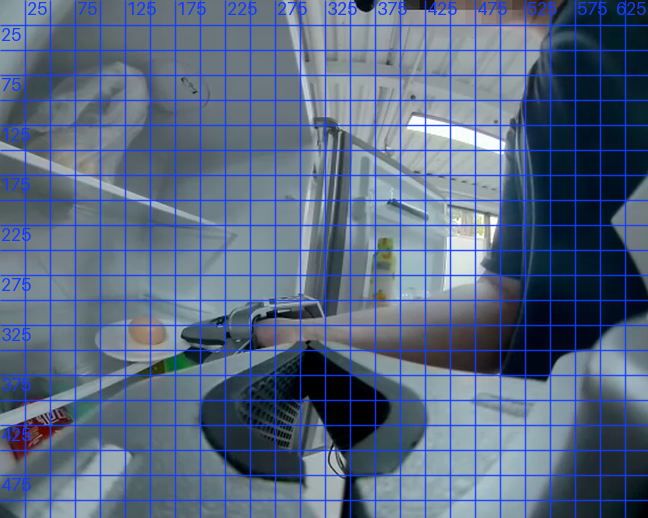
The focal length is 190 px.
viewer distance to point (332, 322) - 178 mm
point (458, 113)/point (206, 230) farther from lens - Point (458, 113)
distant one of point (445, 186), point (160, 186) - Point (445, 186)
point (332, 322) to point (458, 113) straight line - 2459 mm
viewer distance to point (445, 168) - 2489 mm
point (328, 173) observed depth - 371 mm
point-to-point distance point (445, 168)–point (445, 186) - 358 mm
